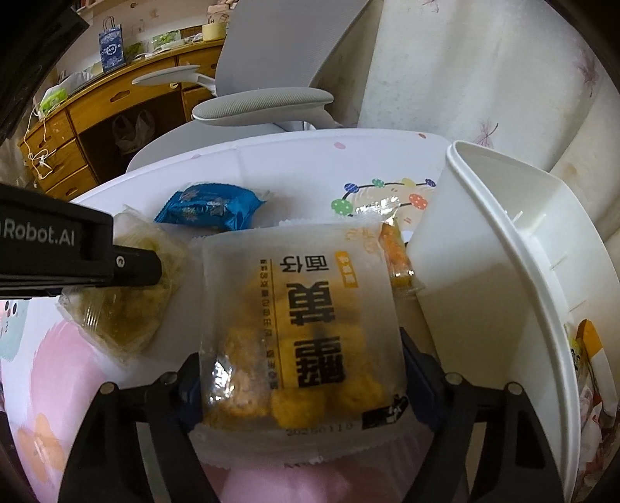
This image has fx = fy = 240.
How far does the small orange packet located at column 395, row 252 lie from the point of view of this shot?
137 millimetres

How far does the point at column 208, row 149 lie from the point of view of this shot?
209 millimetres

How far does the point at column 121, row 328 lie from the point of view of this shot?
101 millimetres

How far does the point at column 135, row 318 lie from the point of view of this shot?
106 millimetres

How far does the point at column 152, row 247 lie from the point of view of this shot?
120 millimetres

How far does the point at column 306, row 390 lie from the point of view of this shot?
73 millimetres

